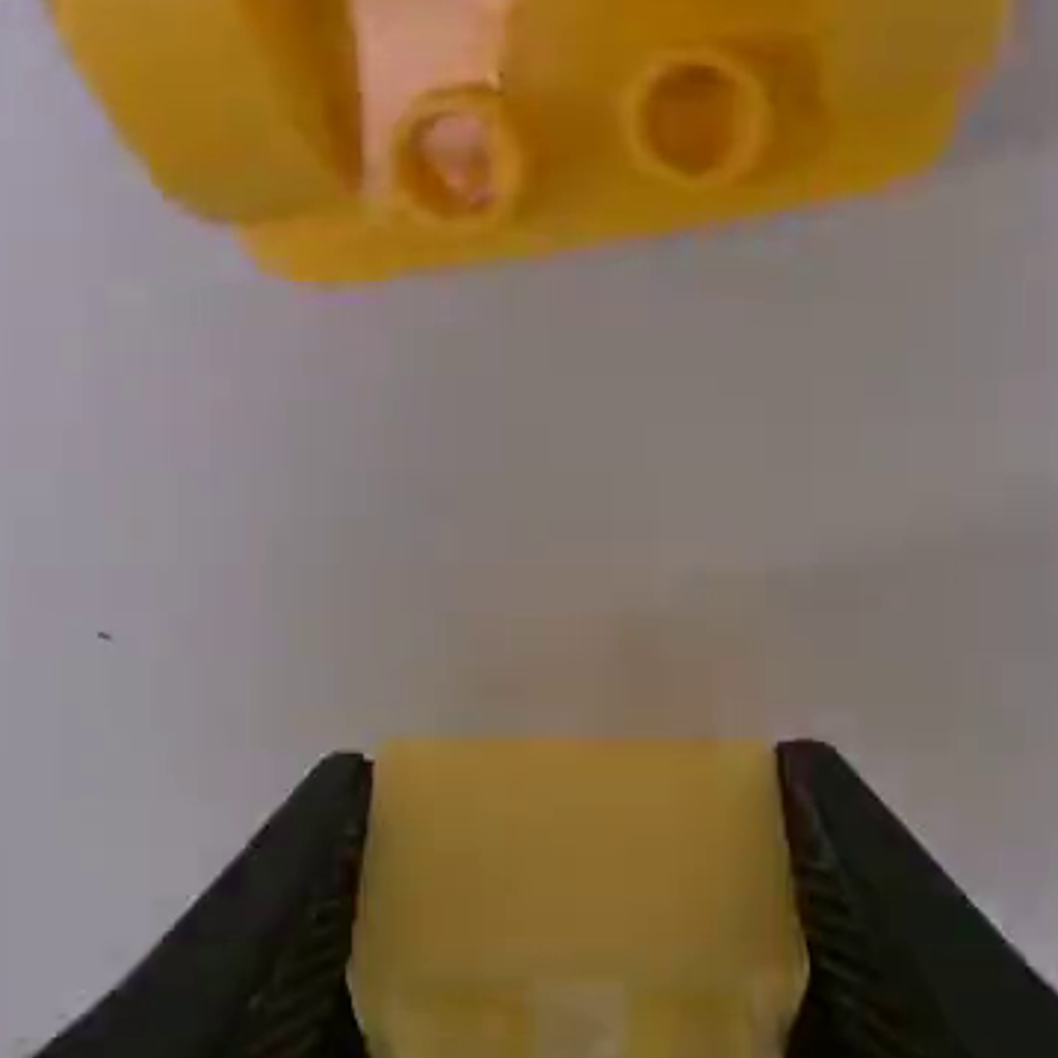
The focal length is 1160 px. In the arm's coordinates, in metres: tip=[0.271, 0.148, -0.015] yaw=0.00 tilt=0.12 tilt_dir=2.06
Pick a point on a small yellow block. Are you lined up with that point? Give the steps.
Small yellow block: pixel (577, 893)
Where the gripper would land: (588, 813)
Offset right in the picture ≈ 0.000 m
Offset up in the picture ≈ 0.004 m
Picture right, in the arm's axes = (cos(yaw), sin(yaw)) = (cos(0.00), sin(0.00)) = (1.000, 0.000)
Picture up, in the arm's axes = (-sin(yaw), cos(yaw)) = (0.000, 1.000)
Move = offset right * picture right + offset up * picture up = 0.000 * (1.000, 0.000) + 0.004 * (0.000, 1.000) = (0.000, 0.004) m
Goal = tip + move = (0.271, 0.148) + (0.000, 0.004) = (0.271, 0.152) m
Length of the move = sqrt(0.000^2 + 0.004^2) = 0.004 m
Lined up (within 0.02 m)? 0.004 < 0.02, so yes
